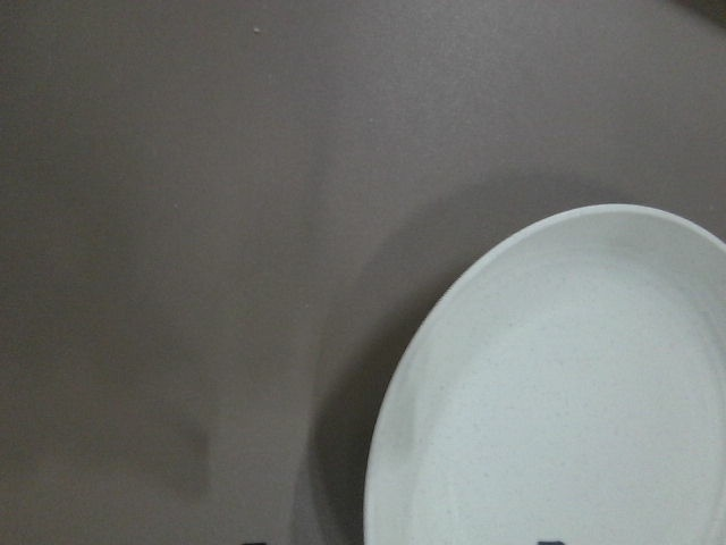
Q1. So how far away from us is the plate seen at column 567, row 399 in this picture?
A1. Roughly 20.9 centimeters.

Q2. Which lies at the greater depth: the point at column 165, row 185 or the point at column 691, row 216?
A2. That would be the point at column 691, row 216.

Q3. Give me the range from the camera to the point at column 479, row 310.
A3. I'd estimate 19.0 centimeters.

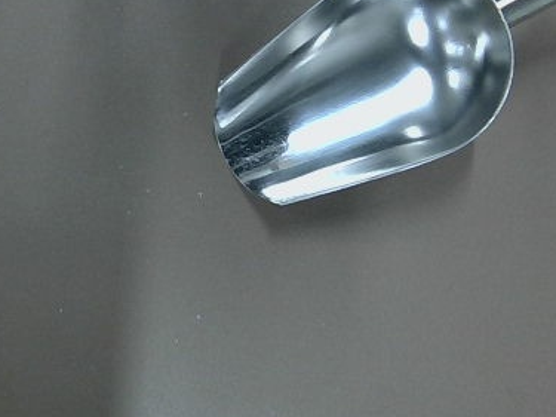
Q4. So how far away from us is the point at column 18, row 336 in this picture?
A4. Roughly 34.5 centimeters.

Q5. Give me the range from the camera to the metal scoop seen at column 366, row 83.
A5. I'd estimate 34.1 centimeters.

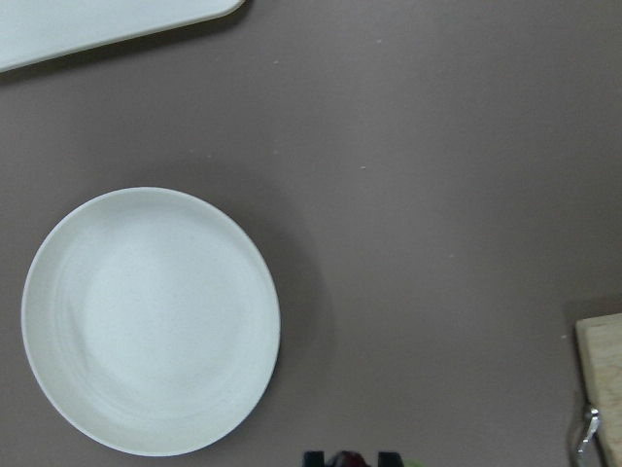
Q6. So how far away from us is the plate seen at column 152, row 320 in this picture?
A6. Roughly 35.4 centimeters.

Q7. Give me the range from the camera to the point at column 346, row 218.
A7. I'd estimate 34.0 centimeters.

